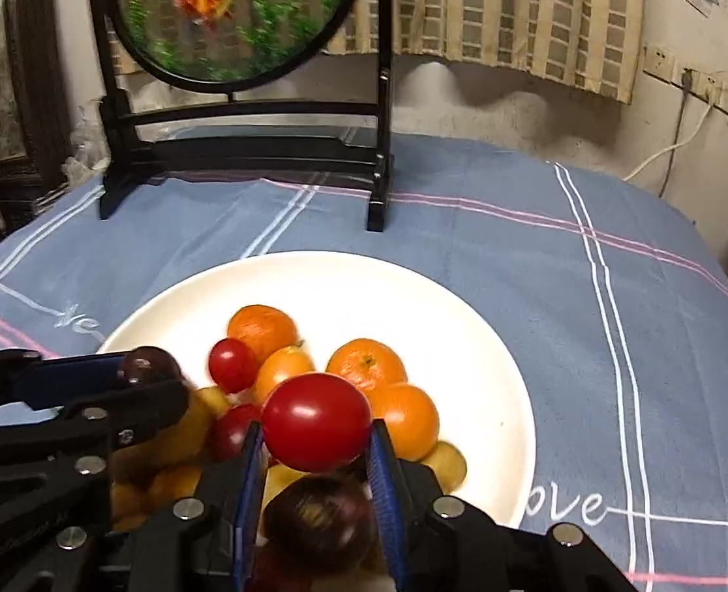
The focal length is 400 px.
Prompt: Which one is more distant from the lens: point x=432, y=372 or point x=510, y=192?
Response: Of point x=432, y=372 and point x=510, y=192, the more distant from the viewpoint is point x=510, y=192.

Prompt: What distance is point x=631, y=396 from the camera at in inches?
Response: Point x=631, y=396 lies at roughly 8.8 inches from the camera.

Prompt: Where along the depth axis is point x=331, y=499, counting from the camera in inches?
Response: The depth of point x=331, y=499 is 5.0 inches.

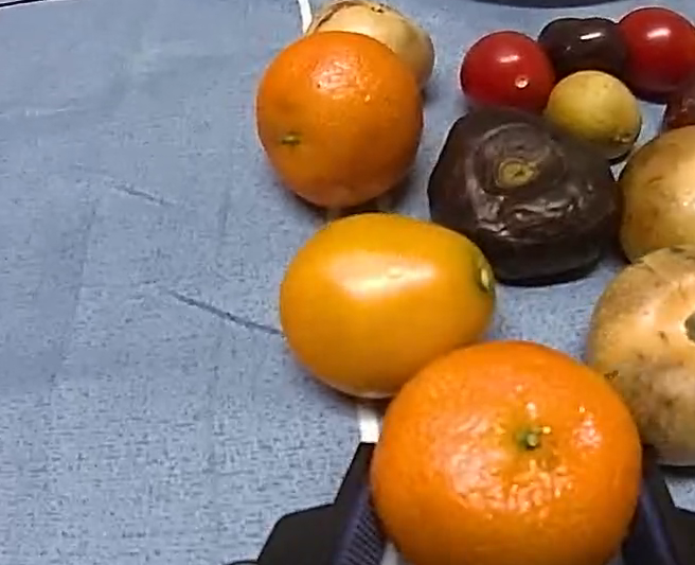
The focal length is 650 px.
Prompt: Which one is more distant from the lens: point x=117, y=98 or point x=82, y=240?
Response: Of point x=117, y=98 and point x=82, y=240, the more distant from the viewpoint is point x=117, y=98.

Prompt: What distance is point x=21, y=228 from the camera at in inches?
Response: Point x=21, y=228 lies at roughly 7.1 inches from the camera.

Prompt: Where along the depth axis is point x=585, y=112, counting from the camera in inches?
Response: The depth of point x=585, y=112 is 6.4 inches.

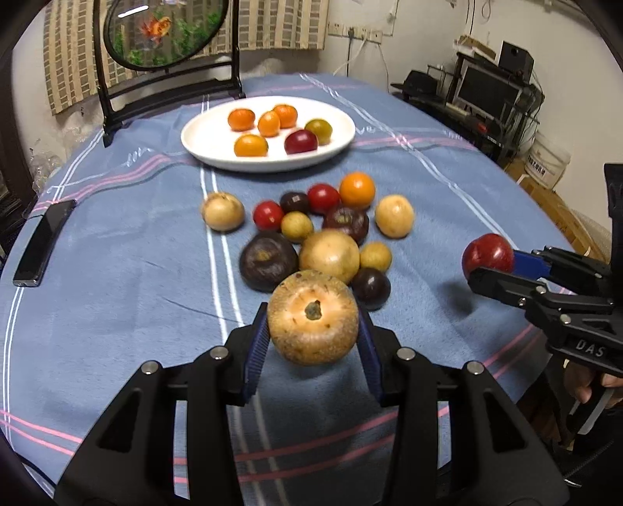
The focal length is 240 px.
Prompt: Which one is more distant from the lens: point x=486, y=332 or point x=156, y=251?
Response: Of point x=486, y=332 and point x=156, y=251, the more distant from the viewpoint is point x=156, y=251.

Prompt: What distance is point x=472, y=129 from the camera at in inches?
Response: Point x=472, y=129 lies at roughly 31.9 inches from the camera.

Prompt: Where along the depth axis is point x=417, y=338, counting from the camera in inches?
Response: The depth of point x=417, y=338 is 6.0 inches.

